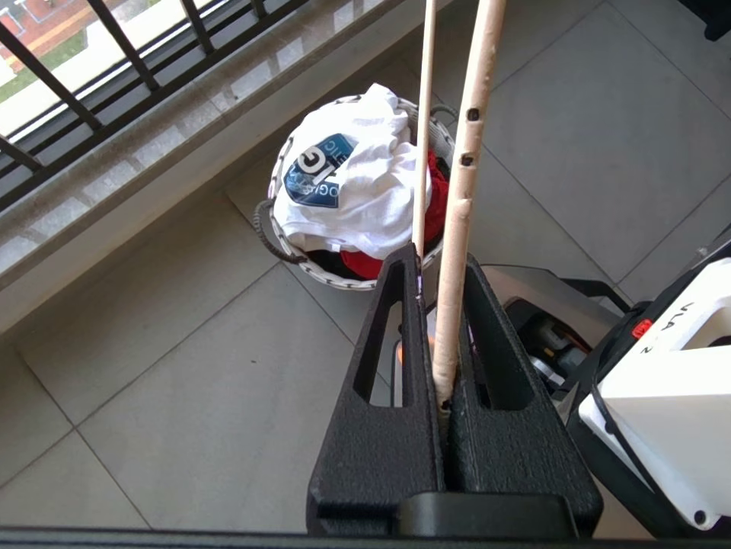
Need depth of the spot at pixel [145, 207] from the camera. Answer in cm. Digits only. 113.3
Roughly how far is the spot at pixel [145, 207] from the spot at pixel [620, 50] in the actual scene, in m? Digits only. 1.353
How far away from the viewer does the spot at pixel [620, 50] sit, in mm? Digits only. 1407
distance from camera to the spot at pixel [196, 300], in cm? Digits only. 123.9
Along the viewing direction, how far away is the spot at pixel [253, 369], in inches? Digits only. 47.8
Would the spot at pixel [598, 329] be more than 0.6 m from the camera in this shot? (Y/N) Y.
